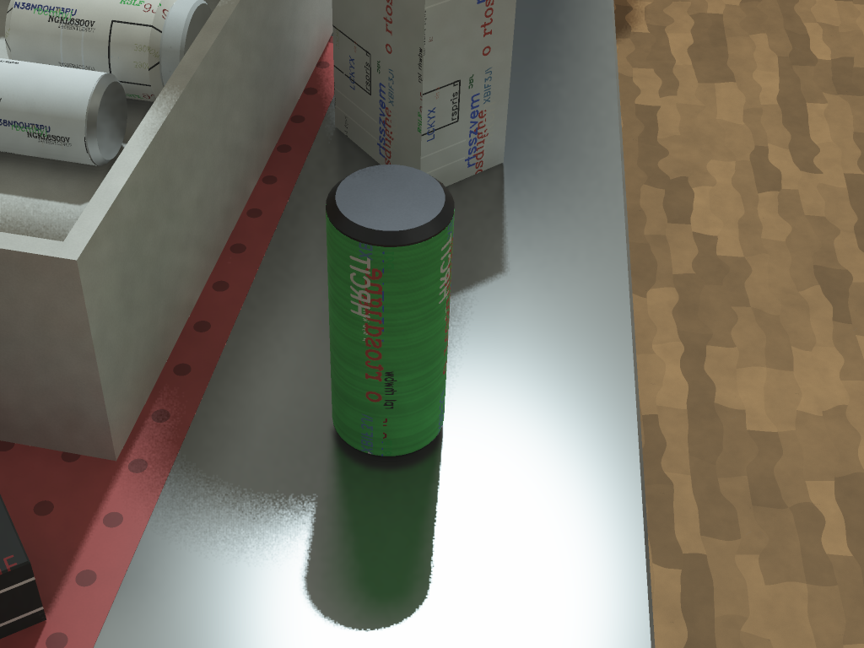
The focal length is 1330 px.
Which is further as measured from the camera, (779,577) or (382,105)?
(779,577)

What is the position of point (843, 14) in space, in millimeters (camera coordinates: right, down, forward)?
(789, -593, 2558)

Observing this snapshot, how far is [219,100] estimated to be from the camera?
0.681 metres

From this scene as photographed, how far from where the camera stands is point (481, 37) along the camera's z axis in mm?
721

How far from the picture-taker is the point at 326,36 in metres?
0.885

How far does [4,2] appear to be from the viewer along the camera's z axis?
910 millimetres

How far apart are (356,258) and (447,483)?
0.128m

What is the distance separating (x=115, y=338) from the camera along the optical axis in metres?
0.587

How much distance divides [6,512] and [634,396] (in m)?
0.297

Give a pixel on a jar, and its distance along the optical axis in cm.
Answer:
(107, 37), 78.0 cm

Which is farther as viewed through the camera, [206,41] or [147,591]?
[206,41]

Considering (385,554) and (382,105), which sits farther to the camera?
(382,105)

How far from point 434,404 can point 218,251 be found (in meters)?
0.179

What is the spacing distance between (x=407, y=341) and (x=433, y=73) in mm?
205

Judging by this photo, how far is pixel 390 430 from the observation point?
602 mm

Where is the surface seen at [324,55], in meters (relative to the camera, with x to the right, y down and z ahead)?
(-0.071, -0.177, 0.877)

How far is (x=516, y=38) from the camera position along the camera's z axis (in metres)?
0.901

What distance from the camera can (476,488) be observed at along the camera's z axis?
607mm
